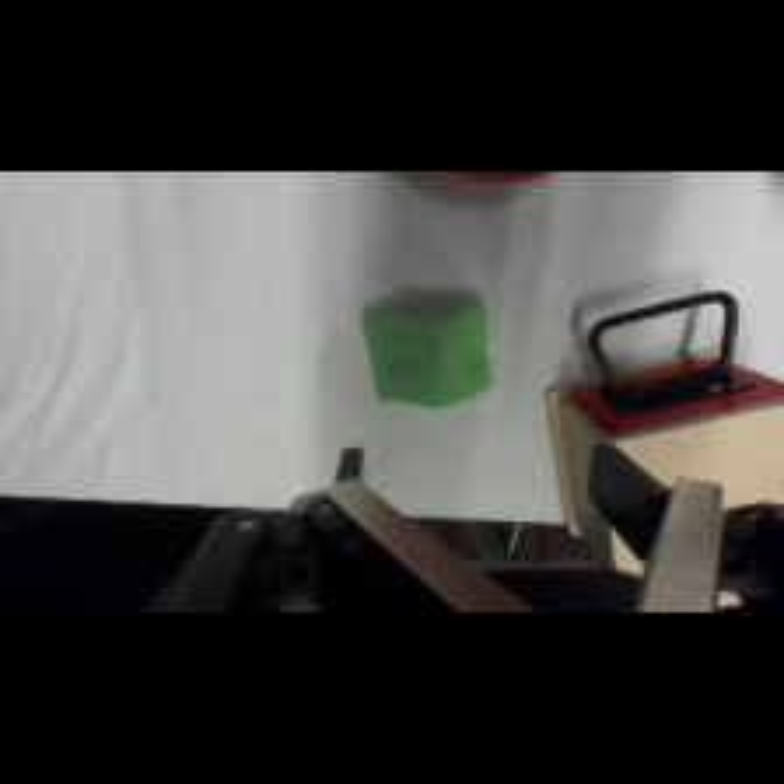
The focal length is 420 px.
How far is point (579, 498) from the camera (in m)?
0.375
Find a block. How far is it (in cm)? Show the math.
Position in the image: (425, 348)
Edge pixels: (423, 288), (430, 403)
Apparent size = sqrt((430 - 423)^2 + (403 - 288)^2) = 115 px
True size: about 9.5 cm
Distance = focal length * true size / apparent size = 420 * 9.5 / 115 = 34.7 cm
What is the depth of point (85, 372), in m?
0.366
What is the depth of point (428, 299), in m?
0.346
